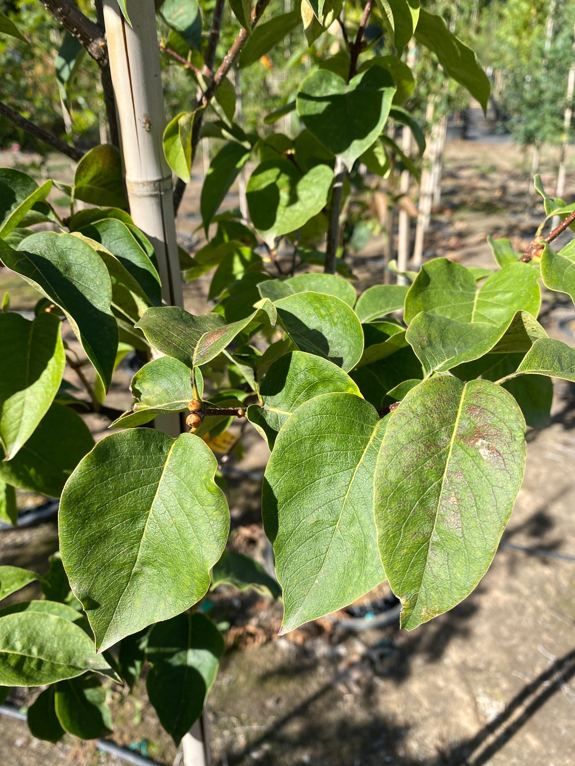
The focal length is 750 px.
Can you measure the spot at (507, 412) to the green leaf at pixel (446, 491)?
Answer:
Best guess: 4.4 centimetres.
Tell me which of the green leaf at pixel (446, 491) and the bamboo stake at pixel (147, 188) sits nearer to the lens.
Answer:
The nearer one is the green leaf.
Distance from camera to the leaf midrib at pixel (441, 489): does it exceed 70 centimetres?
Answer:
No.
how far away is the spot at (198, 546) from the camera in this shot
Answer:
The camera is 33.9 centimetres from the spot at (198, 546).
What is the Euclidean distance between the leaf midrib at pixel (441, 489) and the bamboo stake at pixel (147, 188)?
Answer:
Close to 25.1 centimetres.
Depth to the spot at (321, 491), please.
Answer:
The camera is 33.7 centimetres from the spot at (321, 491).
